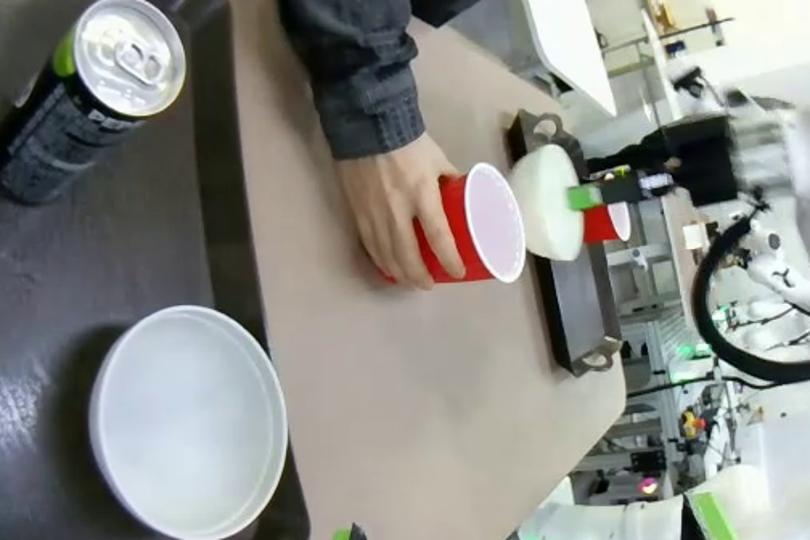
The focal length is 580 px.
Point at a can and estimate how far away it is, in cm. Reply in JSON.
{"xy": [111, 74], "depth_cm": 18.4}
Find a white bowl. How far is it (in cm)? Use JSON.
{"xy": [187, 410], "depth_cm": 29.6}
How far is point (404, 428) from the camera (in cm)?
49.7
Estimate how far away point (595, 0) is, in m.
3.510
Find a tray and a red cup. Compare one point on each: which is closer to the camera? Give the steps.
Tray: pixel (148, 235), depth ≈ 29.9 cm
Red cup: pixel (484, 214), depth ≈ 44.9 cm
Depths: 29.9 < 44.9
Closer: tray
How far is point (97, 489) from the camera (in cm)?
24.3
